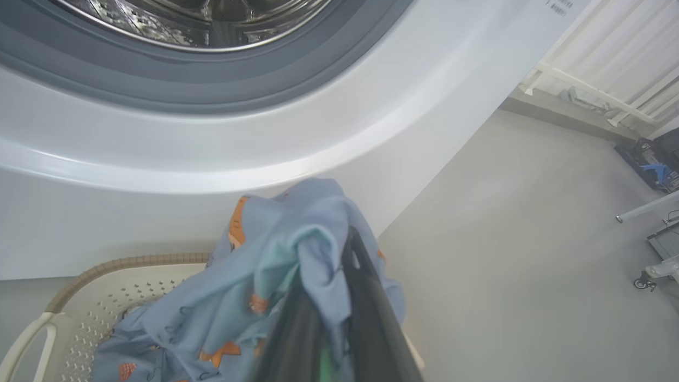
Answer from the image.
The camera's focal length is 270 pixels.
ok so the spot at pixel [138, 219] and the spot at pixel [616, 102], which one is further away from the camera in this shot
That's the spot at pixel [616, 102].
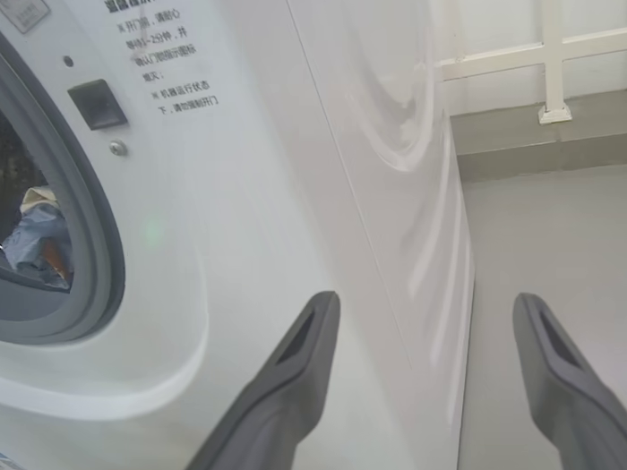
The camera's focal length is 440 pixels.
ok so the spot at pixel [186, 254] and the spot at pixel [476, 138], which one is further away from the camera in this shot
That's the spot at pixel [476, 138].
